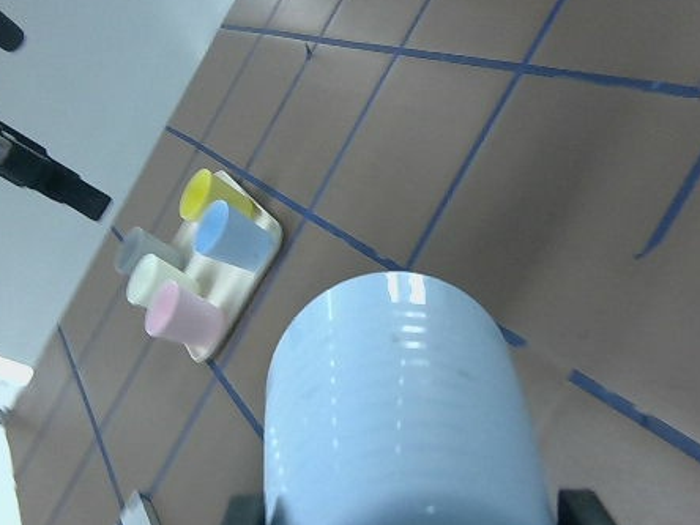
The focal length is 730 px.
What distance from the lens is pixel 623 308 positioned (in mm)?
539

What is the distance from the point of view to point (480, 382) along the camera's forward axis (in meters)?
0.15

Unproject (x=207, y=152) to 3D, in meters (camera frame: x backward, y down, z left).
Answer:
(-1.311, -0.197, 0.254)

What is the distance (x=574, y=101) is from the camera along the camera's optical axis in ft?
2.17

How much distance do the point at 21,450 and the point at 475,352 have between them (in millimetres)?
1461

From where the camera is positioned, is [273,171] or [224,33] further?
[224,33]

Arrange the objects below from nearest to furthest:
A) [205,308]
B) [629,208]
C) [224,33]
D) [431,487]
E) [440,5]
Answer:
[431,487] < [629,208] < [440,5] < [205,308] < [224,33]

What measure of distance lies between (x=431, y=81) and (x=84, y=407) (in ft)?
2.71

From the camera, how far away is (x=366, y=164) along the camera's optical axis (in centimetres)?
89.1

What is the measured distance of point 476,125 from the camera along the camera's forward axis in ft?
2.48

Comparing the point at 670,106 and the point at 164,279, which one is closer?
the point at 670,106

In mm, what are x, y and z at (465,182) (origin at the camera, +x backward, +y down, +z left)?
(-734, -81, -116)

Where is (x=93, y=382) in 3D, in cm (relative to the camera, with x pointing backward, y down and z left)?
(-128.0, 20.9, 44.6)

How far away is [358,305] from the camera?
6.77 inches

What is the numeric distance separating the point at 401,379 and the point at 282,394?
31 millimetres

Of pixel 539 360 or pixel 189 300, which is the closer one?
pixel 539 360

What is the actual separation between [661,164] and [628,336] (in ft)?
0.46

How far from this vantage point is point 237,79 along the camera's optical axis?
134.6 centimetres

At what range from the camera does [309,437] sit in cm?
14.4

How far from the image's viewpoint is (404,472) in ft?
0.42

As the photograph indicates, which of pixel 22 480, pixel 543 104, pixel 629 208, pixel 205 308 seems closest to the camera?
pixel 629 208

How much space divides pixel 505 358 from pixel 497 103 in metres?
0.61

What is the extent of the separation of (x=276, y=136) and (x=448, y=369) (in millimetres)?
995
